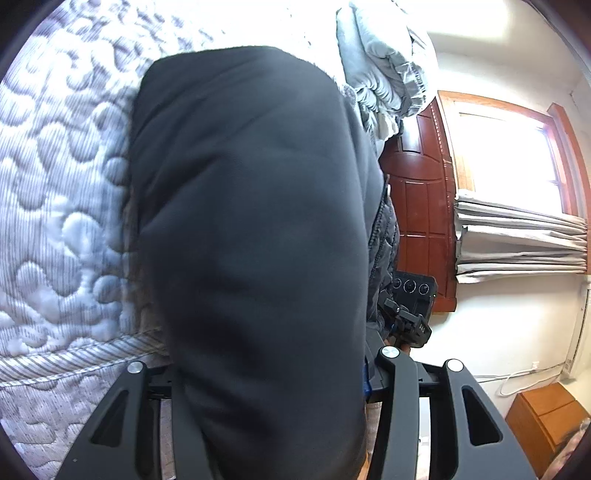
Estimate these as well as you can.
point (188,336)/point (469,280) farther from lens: Point (469,280).
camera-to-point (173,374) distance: 0.072 metres.
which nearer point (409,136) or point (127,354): Point (127,354).
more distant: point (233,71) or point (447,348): Point (447,348).
